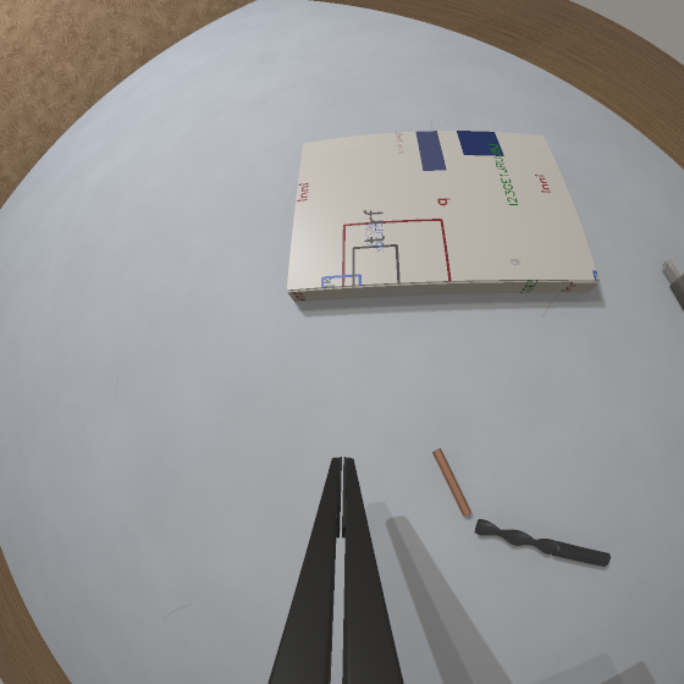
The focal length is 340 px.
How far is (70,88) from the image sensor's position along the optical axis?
35.0cm

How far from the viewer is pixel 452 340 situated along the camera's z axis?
0.176m

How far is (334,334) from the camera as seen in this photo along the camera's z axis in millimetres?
190

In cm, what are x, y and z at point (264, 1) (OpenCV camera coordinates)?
(-15.2, -66.5, 41.6)

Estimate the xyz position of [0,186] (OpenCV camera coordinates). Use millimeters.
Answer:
(-656, -299, 367)

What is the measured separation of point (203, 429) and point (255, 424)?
1.39 inches

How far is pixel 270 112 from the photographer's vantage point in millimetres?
264

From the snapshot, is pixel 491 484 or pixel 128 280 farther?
pixel 128 280

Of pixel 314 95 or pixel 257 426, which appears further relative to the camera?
pixel 314 95

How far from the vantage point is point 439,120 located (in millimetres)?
226

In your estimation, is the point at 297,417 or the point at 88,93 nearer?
the point at 297,417

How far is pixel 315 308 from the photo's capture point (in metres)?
0.196

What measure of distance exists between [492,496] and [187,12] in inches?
32.38

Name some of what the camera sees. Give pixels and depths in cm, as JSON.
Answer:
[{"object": "book", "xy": [435, 218], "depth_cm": 18.3}]

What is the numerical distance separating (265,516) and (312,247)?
15.4cm

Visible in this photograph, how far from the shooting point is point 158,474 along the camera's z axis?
184 millimetres

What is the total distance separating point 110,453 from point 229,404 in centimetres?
10.8

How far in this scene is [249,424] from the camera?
183mm
